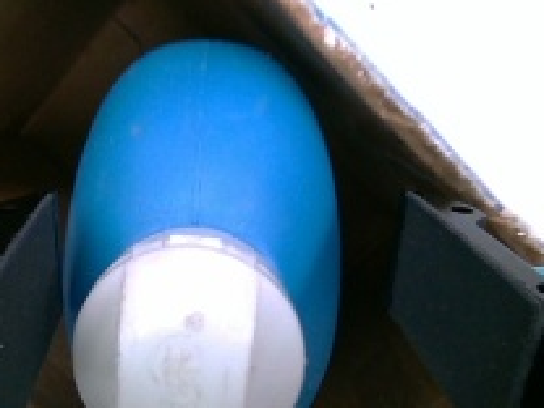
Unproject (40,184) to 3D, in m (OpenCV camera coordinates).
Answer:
(-0.093, -0.008, 0.217)

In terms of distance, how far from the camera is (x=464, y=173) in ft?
0.34

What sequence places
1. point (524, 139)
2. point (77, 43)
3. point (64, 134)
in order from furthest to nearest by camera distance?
1. point (524, 139)
2. point (64, 134)
3. point (77, 43)

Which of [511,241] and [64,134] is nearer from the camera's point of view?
[511,241]

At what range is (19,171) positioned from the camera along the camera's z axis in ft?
0.69

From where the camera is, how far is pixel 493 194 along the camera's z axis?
9.6 centimetres

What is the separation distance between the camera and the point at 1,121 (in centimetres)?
20.8

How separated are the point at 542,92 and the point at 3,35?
8.97 inches

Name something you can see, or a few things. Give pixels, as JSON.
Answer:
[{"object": "white cap", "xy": [187, 338]}]

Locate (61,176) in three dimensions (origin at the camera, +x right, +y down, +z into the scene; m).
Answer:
(-0.096, -0.013, 0.249)

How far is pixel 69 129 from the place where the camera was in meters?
0.25

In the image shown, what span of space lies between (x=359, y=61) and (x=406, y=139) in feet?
0.05

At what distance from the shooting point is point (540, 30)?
26.8cm

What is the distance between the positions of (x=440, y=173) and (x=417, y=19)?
179 millimetres

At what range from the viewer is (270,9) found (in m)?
0.11

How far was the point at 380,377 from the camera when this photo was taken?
7.20 inches

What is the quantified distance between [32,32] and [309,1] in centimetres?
10.6
